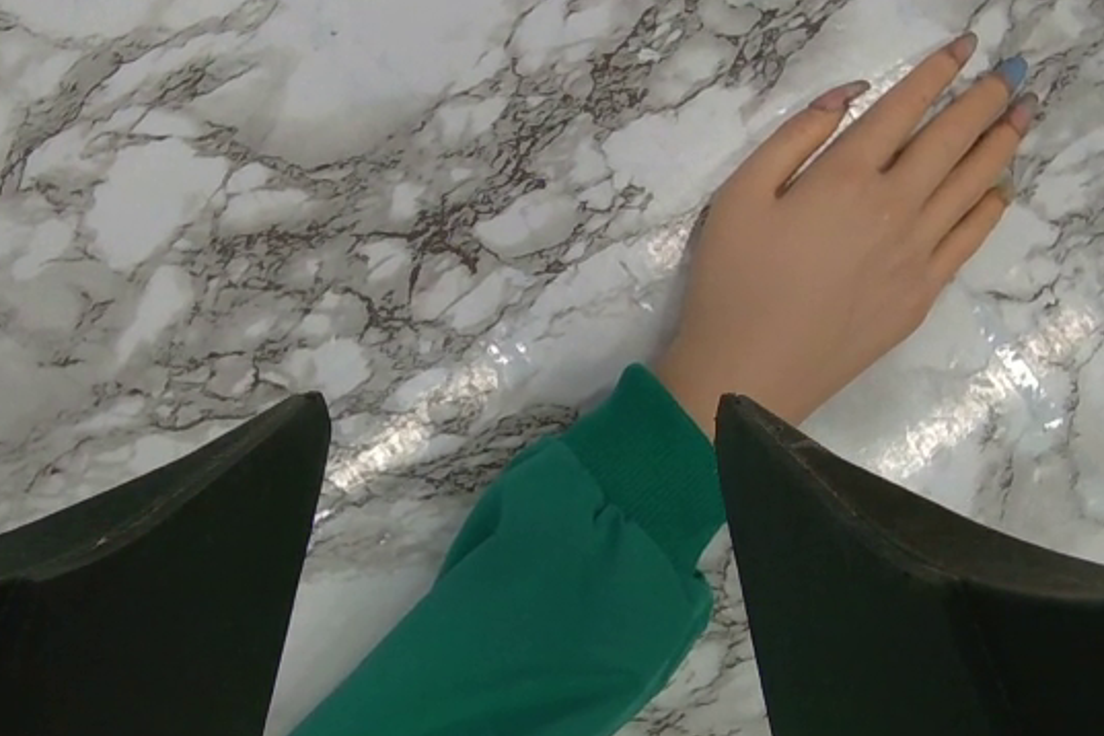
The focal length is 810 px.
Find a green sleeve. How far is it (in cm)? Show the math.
Pixel: (566, 609)
Endpoints: (440, 573), (622, 724)
Apparent size = sqrt((622 - 440)^2 + (724 - 573)^2) = 236 px
True size: about 6.8 cm
Depth = focal length * true size / apparent size = 810 * 6.8 / 236 = 23.3 cm
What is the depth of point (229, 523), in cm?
10.6
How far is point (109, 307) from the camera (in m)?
0.303
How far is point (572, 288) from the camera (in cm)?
31.0
